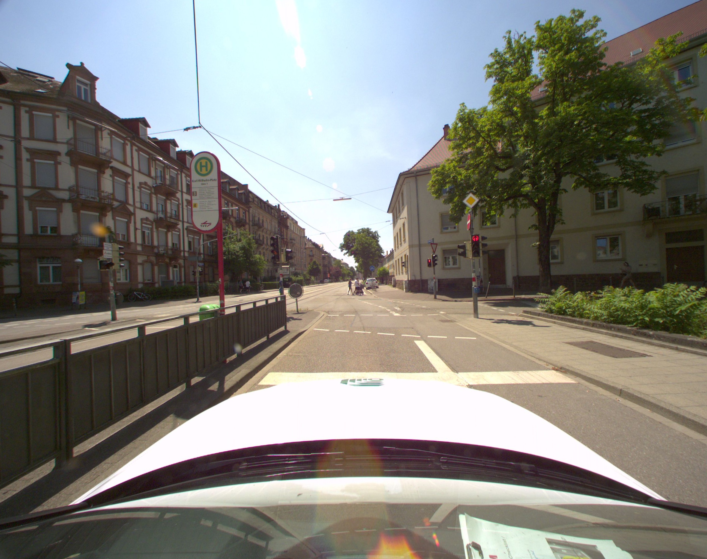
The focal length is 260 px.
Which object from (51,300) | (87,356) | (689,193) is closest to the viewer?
(87,356)

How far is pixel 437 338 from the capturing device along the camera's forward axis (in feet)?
22.3

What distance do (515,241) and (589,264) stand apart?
4593mm

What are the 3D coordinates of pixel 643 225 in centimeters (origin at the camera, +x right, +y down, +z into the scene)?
(1702, -310, 1579)

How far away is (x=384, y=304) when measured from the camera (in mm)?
15144

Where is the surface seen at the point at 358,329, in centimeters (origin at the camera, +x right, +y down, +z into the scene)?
(1, 154, 807)

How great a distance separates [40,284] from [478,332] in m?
30.6

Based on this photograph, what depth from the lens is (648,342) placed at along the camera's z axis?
5219 millimetres

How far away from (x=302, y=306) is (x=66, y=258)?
20.8 m

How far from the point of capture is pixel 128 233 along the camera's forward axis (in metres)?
24.8

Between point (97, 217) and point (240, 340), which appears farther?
point (97, 217)

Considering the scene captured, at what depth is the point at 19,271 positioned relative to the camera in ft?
64.7

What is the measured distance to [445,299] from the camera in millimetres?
17731

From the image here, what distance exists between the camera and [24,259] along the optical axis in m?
19.8

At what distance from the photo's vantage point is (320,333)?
24.6 feet

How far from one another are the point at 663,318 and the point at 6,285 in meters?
35.1

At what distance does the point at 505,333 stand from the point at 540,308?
3.11m

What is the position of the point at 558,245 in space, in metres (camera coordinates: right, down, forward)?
(13.95, -2.25, 18.42)

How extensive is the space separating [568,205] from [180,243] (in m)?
38.4

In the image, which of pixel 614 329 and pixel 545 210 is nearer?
pixel 614 329

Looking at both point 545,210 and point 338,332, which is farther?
point 545,210

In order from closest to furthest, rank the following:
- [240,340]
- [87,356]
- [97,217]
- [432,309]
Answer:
[240,340]
[87,356]
[432,309]
[97,217]

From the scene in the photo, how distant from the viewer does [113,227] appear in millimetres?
23377
